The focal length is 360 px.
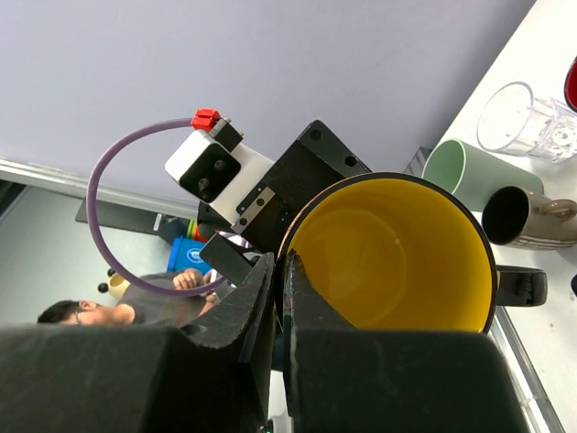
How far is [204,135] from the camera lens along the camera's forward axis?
0.26 meters

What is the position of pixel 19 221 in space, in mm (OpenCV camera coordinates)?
(-2389, 49, 3201)

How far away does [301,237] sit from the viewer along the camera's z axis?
0.17 m

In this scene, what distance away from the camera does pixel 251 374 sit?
6.3 centimetres

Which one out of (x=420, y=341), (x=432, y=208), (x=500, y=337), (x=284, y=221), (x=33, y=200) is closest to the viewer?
(x=420, y=341)

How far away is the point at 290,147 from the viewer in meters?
0.27

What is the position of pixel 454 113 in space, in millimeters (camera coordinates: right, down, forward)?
(324, -201, 689)

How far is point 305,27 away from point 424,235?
0.53 meters

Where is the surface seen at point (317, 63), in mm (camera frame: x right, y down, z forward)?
(51, -270, 630)

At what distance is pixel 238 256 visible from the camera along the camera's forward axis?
259mm

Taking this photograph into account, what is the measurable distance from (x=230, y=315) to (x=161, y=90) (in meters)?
0.68

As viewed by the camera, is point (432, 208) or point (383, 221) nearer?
point (432, 208)

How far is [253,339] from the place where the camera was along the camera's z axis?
68 millimetres

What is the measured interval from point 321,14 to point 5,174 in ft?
2.50

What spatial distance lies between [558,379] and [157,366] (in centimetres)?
48.5

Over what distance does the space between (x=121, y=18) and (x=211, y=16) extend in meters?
0.15

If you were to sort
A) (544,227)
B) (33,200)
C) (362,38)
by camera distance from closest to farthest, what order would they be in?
(544,227)
(362,38)
(33,200)

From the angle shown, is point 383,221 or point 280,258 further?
point 383,221

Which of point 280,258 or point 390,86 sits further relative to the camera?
point 390,86

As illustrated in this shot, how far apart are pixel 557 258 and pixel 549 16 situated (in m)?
0.35

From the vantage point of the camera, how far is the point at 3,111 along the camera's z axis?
71.6 centimetres

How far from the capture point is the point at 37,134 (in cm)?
74.9

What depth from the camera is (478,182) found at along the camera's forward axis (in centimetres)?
41.2
